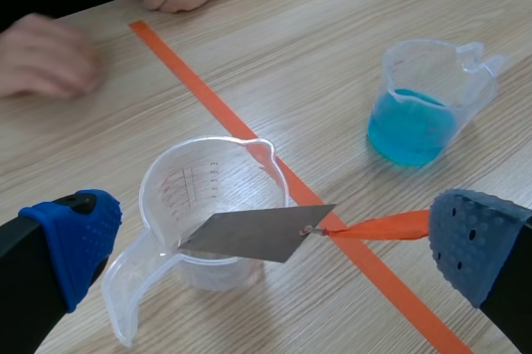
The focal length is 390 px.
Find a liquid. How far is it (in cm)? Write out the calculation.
Position in the image: (410, 131)
Edge pixels: (375, 108), (445, 149)
Size in the image = sqrt((445 - 375)**2 + (149 - 108)**2) = 81 px
Real size ~ 7.3 cm
Distance from the camera = focal length * real size / size in the image = 390 * 7.3 / 81 = 35.1 cm
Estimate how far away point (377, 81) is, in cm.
44.8
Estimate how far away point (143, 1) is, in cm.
50.0
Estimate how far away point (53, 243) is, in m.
0.086
